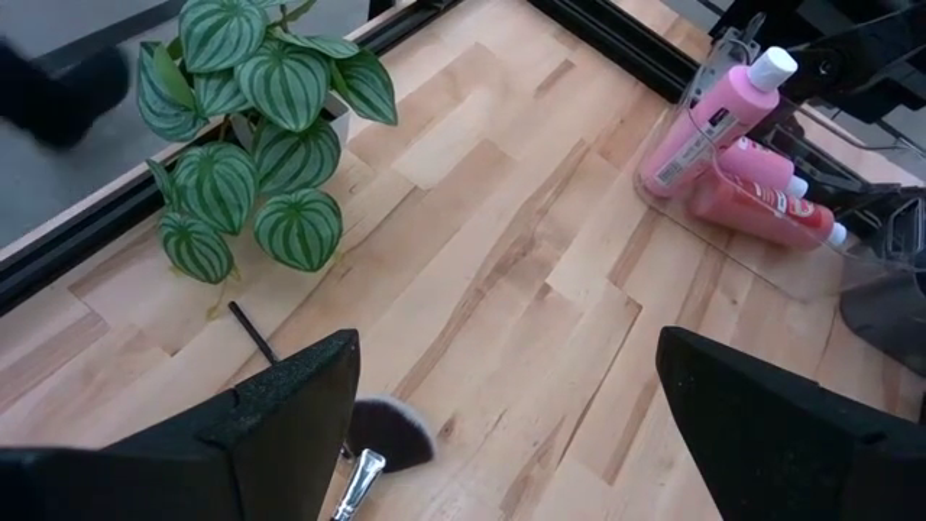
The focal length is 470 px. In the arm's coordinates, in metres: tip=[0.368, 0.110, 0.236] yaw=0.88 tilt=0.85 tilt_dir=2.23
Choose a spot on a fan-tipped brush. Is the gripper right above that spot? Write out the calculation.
Fan-tipped brush: at (384, 437)
Going straight down, the gripper lands at: (396, 451)
Gap right in the image ≈ -0.008 m
Gap up in the image ≈ 0.009 m
Image right, in the arm's axes = (cos(yaw), sin(yaw)) = (cos(0.88), sin(0.88)) = (0.637, 0.771)
Image up, in the arm's axes = (-sin(yaw), cos(yaw)) = (-0.771, 0.637)
Move = gap right × image right + gap up × image up = -0.008 × (0.637, 0.771) + 0.009 × (-0.771, 0.637) = (-0.012, 0.000) m
Target = tip + move = (0.368, 0.110) + (-0.012, 0.000) = (0.356, 0.110) m
Distance to move = √((-0.012)² + 0.000²) = 0.012 m
Lined up (within 0.02 m)? 0.012 < 0.02, so yes
